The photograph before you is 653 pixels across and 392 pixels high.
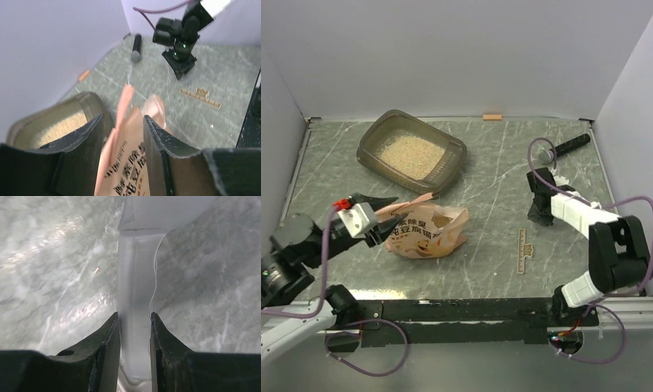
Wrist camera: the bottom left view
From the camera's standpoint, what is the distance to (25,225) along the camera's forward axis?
0.139m

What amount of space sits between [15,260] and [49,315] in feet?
0.161

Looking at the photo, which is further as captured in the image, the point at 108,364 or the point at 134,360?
the point at 134,360

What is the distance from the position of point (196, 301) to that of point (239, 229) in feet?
0.205

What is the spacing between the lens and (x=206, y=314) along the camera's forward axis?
16.4cm

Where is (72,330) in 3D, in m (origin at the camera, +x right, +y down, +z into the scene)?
(-0.050, 0.031, 0.173)

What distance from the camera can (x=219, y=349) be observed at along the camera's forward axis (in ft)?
0.585

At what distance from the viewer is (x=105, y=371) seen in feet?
0.278

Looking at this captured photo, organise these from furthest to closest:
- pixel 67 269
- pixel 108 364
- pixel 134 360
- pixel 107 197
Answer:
pixel 134 360, pixel 67 269, pixel 107 197, pixel 108 364

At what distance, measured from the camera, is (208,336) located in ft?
0.566

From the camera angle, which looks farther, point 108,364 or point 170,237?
point 170,237

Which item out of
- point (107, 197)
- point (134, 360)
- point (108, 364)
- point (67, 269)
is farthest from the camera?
point (134, 360)

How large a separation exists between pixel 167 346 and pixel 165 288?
7.9 cm

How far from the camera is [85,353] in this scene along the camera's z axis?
2.92 inches

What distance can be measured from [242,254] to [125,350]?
0.126 meters

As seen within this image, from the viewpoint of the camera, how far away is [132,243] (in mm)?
142

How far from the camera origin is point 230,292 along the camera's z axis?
0.509 feet

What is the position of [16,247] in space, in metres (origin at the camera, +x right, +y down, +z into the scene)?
(-0.082, -0.034, 0.145)

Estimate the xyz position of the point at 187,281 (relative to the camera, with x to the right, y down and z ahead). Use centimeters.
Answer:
(4.5, -1.0, 15.2)

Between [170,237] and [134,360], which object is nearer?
[170,237]

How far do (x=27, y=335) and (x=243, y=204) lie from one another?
0.659ft

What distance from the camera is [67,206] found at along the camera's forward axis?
133mm

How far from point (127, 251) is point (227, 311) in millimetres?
98
